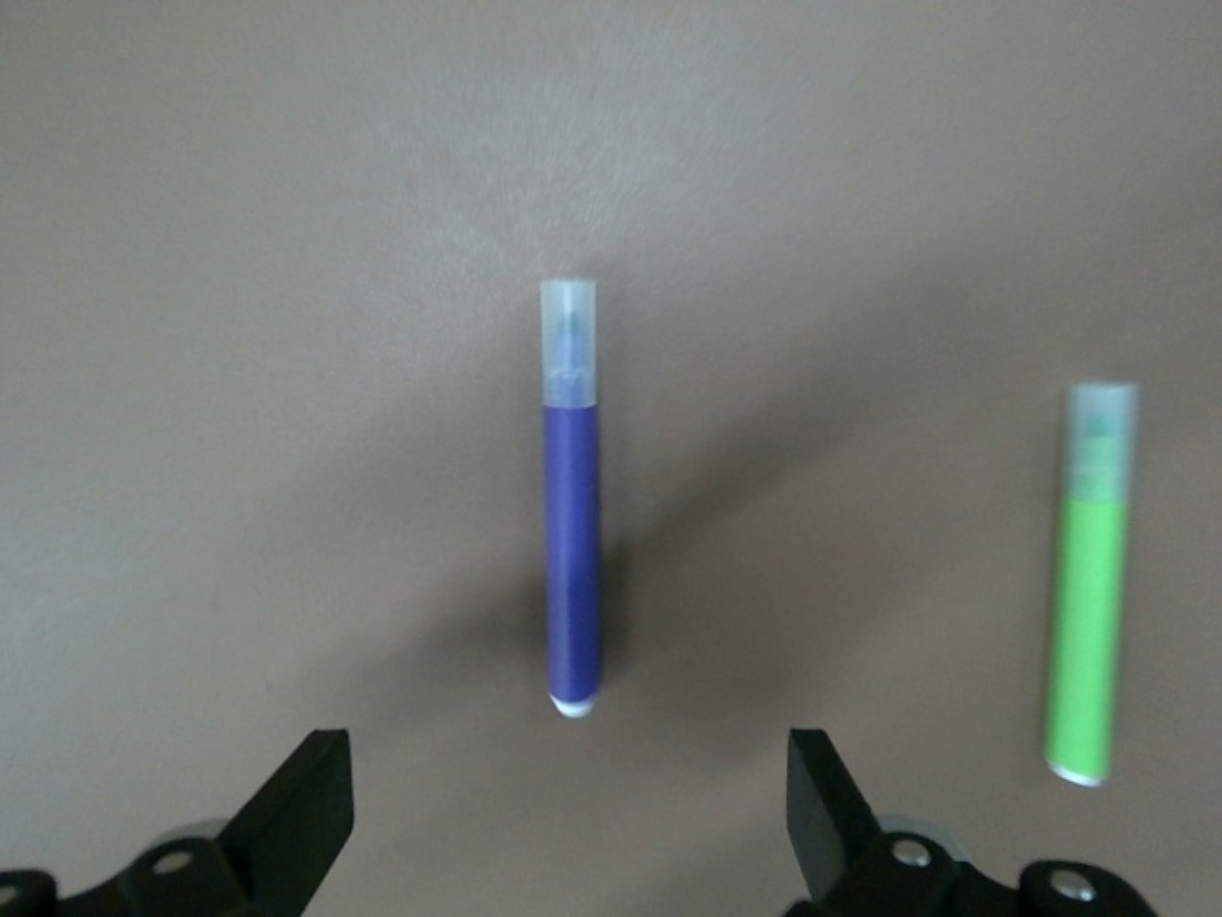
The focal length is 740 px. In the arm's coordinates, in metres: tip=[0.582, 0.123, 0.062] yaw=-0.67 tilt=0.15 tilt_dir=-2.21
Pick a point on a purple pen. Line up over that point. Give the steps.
Purple pen: pixel (569, 371)
Spot straight below the gripper: (581, 623)
Offset right in the image ≈ -0.001 m
Offset up in the image ≈ 0.076 m
Image right, in the arm's axes = (cos(yaw), sin(yaw)) = (cos(-0.67), sin(-0.67)) = (0.784, -0.621)
Image up, in the arm's axes = (-sin(yaw), cos(yaw)) = (0.621, 0.784)
Move = offset right × image right + offset up × image up = -0.001 × (0.784, -0.621) + 0.076 × (0.621, 0.784) = (0.046, 0.060) m
Target = tip + move = (0.582, 0.123) + (0.046, 0.060) = (0.628, 0.183) m
Length of the move = √(0.046² + 0.060²) = 0.076 m
Lined up before the move (within 0.02 m)? 0.076 ≥ 0.02, so no
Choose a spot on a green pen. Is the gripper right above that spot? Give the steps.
Green pen: pixel (1083, 650)
Spot straight below the gripper: (581, 623)
Offset right in the image ≈ 0.156 m
Offset up in the image ≈ -0.013 m
Image right, in the arm's axes = (cos(yaw), sin(yaw)) = (cos(-0.67), sin(-0.67)) = (0.784, -0.621)
Image up, in the arm's axes = (-sin(yaw), cos(yaw)) = (0.621, 0.784)
Move = offset right × image right + offset up × image up = 0.156 × (0.784, -0.621) + (-0.013) × (0.621, 0.784) = (0.114, -0.107) m
Target = tip + move = (0.582, 0.123) + (0.114, -0.107) = (0.696, 0.016) m
Length of the move = √(0.114² + (-0.107)²) = 0.156 m
Lined up (within 0.02 m)? 0.156 ≥ 0.02, so no
